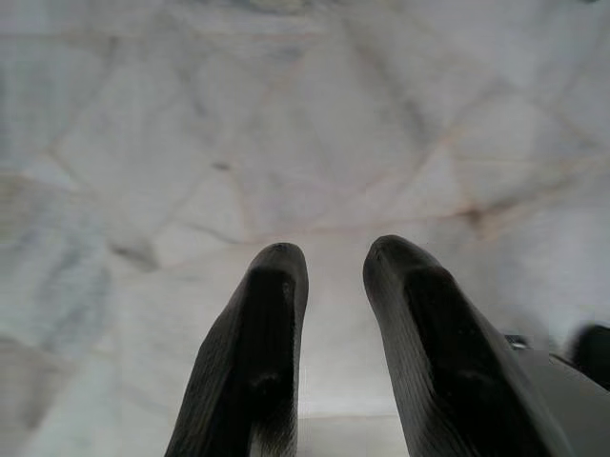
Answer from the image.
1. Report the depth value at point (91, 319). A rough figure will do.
81 cm
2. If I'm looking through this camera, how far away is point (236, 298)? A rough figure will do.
7 cm
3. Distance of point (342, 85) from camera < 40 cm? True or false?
false
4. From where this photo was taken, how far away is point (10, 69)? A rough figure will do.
90 cm
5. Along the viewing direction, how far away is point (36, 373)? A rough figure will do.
83 cm
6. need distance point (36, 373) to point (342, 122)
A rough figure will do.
84 cm
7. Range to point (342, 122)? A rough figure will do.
78 cm
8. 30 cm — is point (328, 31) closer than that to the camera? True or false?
false
